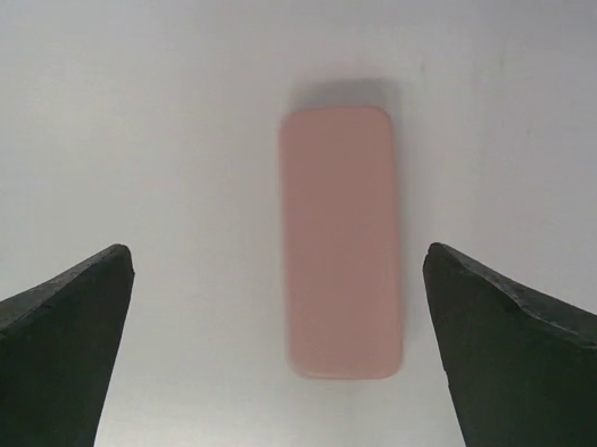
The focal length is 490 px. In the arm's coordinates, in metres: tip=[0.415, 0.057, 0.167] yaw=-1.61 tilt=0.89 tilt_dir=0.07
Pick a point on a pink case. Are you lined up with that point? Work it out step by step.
Pink case: pixel (341, 245)
Where the gripper would land if lowered vertically: (312, 222)
Error right in the image ~ 0.018 m
Error up in the image ~ -0.013 m
Image right, in the arm's axes = (cos(yaw), sin(yaw)) = (cos(-1.61), sin(-1.61)) = (-0.039, -0.999)
Image up, in the arm's axes = (-sin(yaw), cos(yaw)) = (0.999, -0.039)
Move = error right * image right + error up * image up = 0.018 * (-0.039, -0.999) + (-0.013) * (0.999, -0.039) = (-0.014, -0.017) m
Target = tip + move = (0.415, 0.057) + (-0.014, -0.017) = (0.401, 0.040) m
Length of the move = sqrt((-0.014)**2 + (-0.017)**2) = 0.022 m
Lined up (within 0.02 m)? 0.022 >= 0.02, so no
